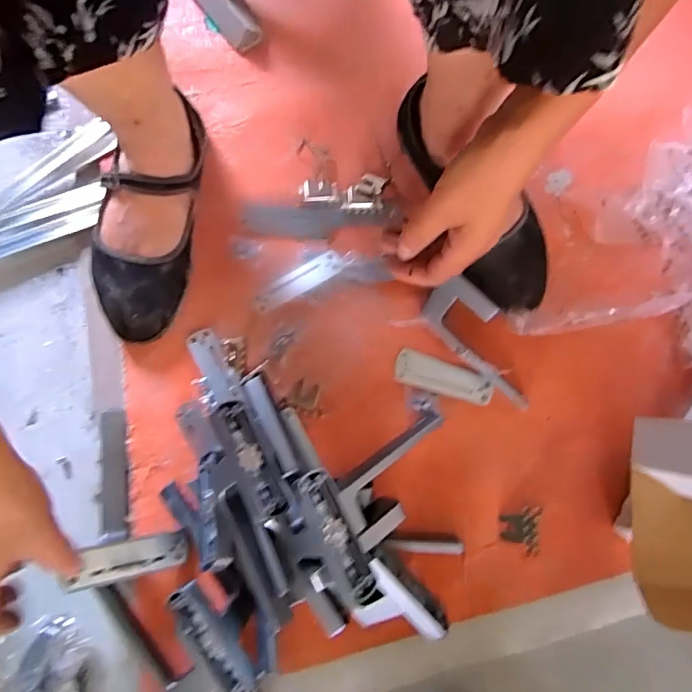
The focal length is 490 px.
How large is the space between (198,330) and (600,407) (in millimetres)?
406

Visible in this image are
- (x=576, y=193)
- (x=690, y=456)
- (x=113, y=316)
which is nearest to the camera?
(x=690, y=456)

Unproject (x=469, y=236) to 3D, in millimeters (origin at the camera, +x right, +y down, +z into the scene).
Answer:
(86, -76, 345)

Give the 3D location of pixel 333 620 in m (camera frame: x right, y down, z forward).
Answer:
(-0.010, 0.230, 0.414)

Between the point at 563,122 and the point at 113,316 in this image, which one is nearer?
the point at 563,122

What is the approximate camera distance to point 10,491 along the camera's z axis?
29.6cm

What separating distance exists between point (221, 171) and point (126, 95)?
6.72 inches

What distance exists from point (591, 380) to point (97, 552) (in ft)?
1.60

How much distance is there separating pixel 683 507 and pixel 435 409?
218 mm

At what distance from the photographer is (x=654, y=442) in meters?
0.38

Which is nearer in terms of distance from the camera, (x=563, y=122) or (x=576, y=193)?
(x=563, y=122)

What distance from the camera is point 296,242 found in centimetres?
51.2

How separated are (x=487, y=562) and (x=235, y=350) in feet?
1.02

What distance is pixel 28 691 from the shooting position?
0.41m

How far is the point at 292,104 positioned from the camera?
1.809 feet

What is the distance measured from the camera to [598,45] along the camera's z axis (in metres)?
0.20

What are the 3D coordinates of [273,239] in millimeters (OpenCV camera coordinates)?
(-75, -110, 511)

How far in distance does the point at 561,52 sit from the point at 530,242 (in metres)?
0.29

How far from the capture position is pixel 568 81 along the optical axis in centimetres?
21.1

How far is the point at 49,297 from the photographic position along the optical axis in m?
0.52

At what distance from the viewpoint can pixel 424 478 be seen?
465 millimetres

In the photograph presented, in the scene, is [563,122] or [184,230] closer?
[563,122]

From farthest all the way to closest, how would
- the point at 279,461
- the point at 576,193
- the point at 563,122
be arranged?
the point at 576,193, the point at 279,461, the point at 563,122
